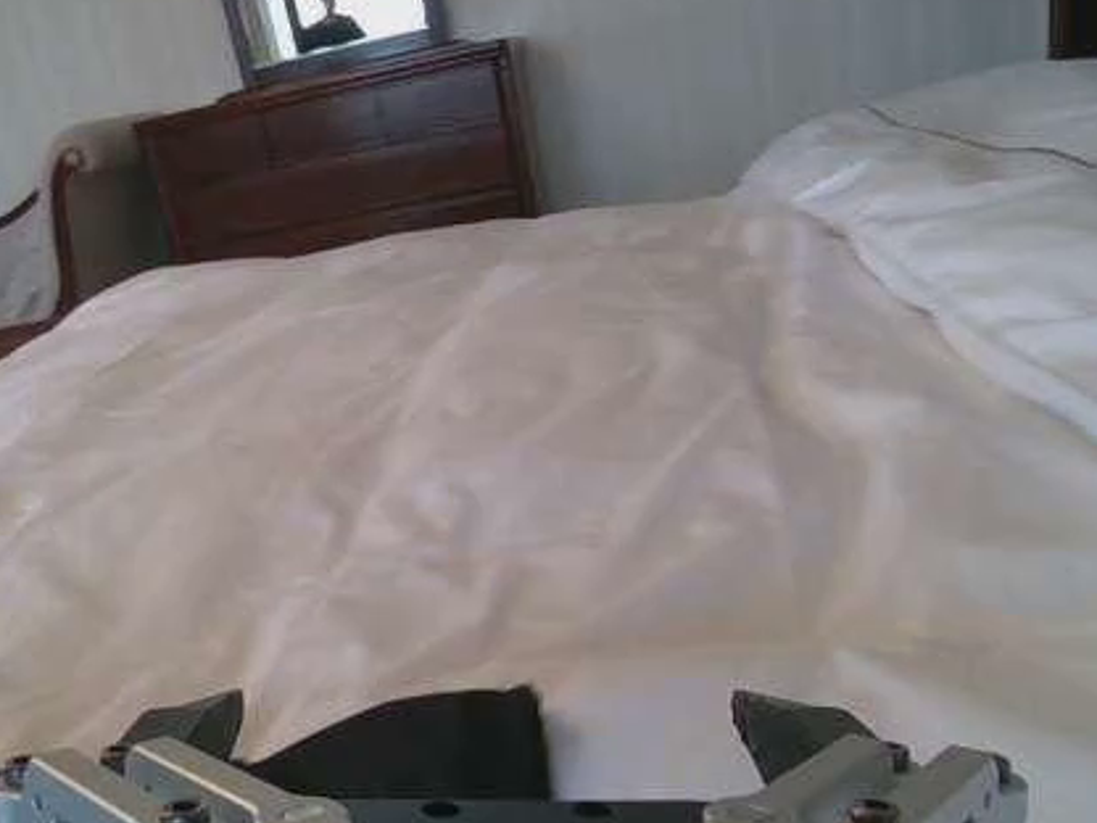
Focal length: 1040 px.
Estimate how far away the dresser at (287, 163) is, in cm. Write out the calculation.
Actual size ~ 113.5 cm
Edges: (157, 186), (524, 124)
Size in the image = sqrt((524 - 157)**2 + (186 - 124)**2) = 372 px
Distance = focal length * actual size / size in the image = 1040 * 113.5 / 372 = 317.3 cm
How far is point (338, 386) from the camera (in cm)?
87.8
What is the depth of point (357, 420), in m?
0.79
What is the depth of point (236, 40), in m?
3.38
